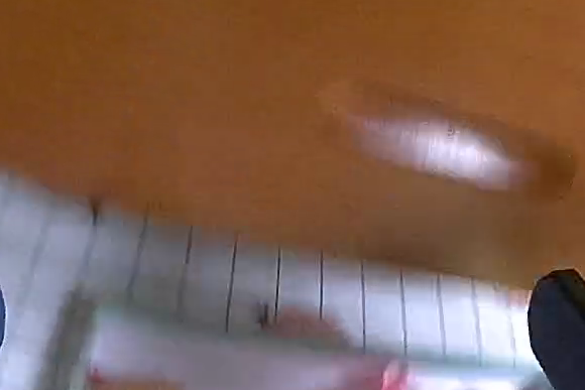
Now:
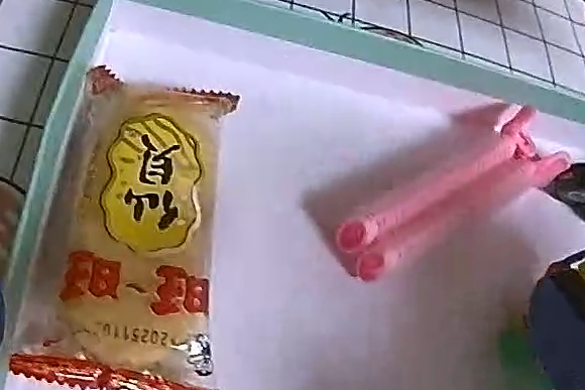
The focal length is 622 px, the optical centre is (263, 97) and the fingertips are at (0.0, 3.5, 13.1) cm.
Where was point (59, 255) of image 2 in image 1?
out of view
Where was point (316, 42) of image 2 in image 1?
[241, 341]
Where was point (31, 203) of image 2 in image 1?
out of view
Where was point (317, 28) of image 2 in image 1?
[240, 333]
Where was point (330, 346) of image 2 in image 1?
out of view
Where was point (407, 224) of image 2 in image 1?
out of view
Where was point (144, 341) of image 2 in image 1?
out of view
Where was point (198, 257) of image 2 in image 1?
out of view
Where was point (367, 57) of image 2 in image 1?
[279, 347]
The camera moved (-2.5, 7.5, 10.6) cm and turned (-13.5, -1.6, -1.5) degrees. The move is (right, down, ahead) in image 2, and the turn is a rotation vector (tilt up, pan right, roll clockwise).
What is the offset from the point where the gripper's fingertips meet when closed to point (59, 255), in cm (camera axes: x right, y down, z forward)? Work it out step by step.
In image 1: out of view, so can't triangulate
Estimated depth ~ 16.2 cm
Right of the camera ~ -5.7 cm
Down from the camera ~ 4.4 cm
From the fingertips = (right, down, depth) - fingertips = (-5.7, 4.4, 16.2) - (0.0, 3.5, 13.1) = (-5.7, 0.9, 3.1) cm
If I closed now, would that point be between the fingertips? no
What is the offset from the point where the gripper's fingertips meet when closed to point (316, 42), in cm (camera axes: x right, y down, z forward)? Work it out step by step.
In image 1: (241, 341)
Lens distortion: too large to triangulate
Estimated depth ~ 24.0 cm
Right of the camera = (x - centre x) * depth / focal length = (316 - 263) * 24.0 / 622 = 2.0 cm
Down from the camera = (y - centre y) * depth / focal length = (42 - 97) * 24.0 / 622 = -2.1 cm
From the fingertips = (right, down, depth) - fingertips = (2.0, -2.1, 24.0) - (0.0, 3.5, 13.1) = (2.0, -5.6, 10.9) cm
If I closed now, would that point be between the fingertips? no
